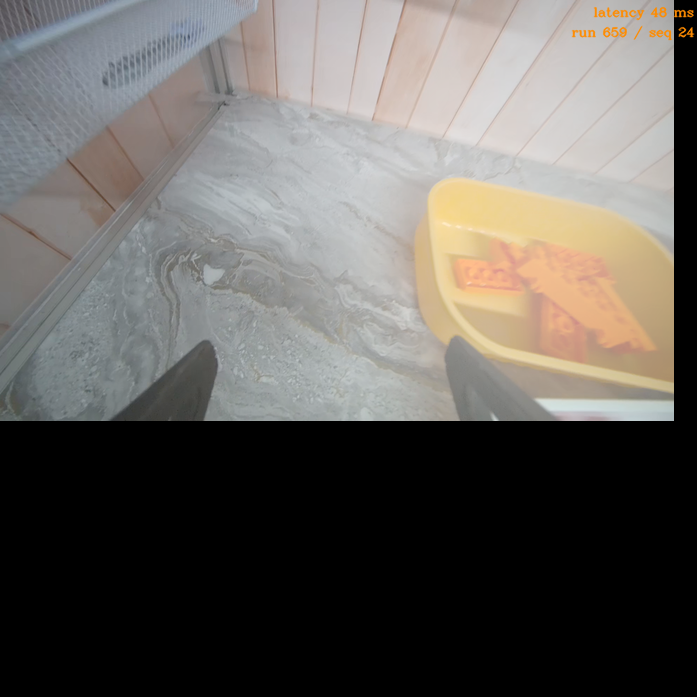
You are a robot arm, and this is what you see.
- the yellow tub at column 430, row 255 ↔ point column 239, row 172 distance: 9.8 inches
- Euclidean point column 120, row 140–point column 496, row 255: 17.9 inches
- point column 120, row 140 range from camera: 11.4 inches
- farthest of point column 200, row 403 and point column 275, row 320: Point column 275, row 320
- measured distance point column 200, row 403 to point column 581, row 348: 12.0 inches
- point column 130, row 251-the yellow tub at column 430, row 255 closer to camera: The yellow tub at column 430, row 255
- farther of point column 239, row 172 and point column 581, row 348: Point column 239, row 172
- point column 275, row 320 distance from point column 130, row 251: 6.4 inches
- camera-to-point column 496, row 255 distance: 9.9 inches
